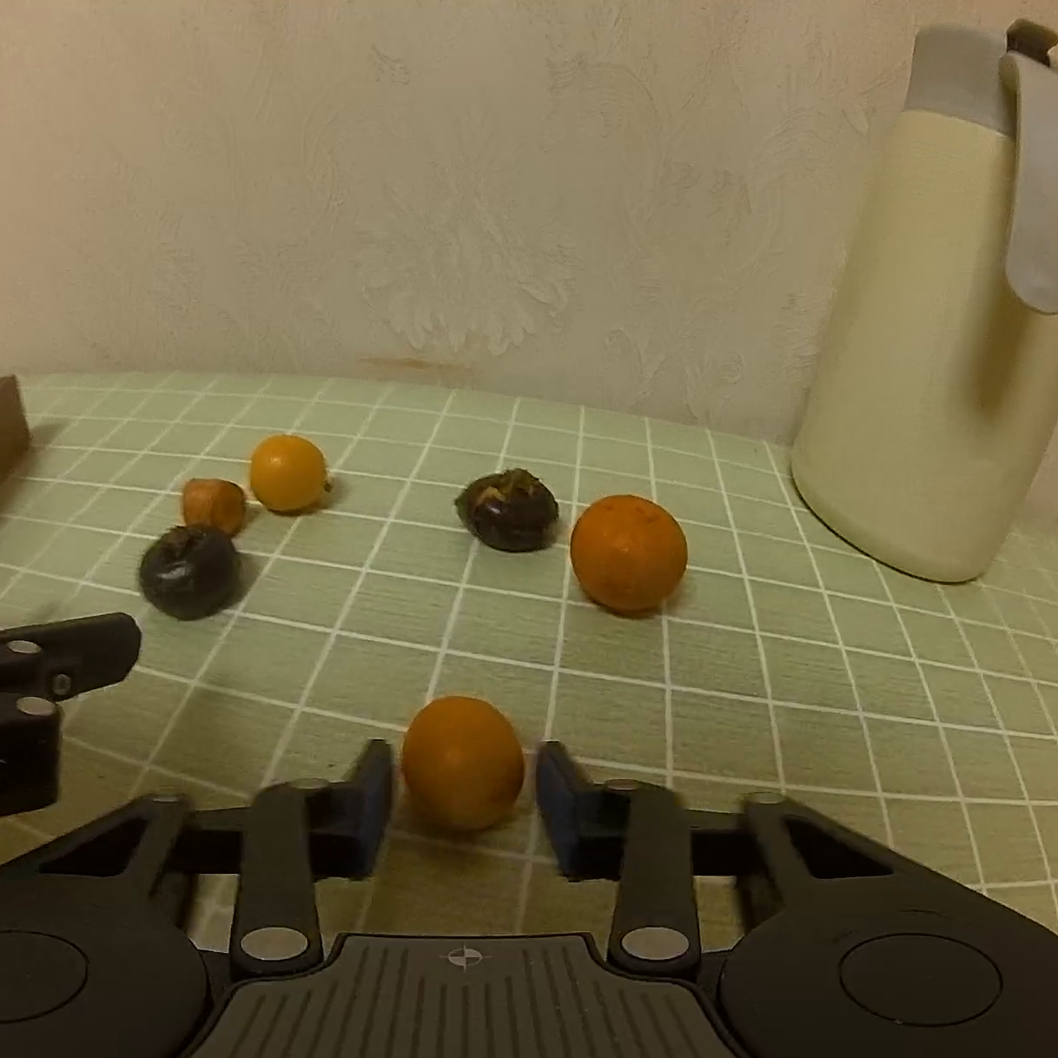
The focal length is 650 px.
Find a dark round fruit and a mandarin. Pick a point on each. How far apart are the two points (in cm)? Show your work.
Dark round fruit: pixel (188, 574), depth ~ 21.3 cm
Mandarin: pixel (627, 543), depth ~ 21.6 cm
Difference across the image ~ 15.2 cm
Depth difference = 21.6 - 21.3 = 0.3 cm
Distance = sqrt(difference across the image**2 + depth difference**2) = sqrt(15.2**2 + 0.3**2) = 15.2 cm
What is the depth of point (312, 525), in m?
0.266
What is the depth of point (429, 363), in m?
0.394
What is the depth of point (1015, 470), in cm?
21.2
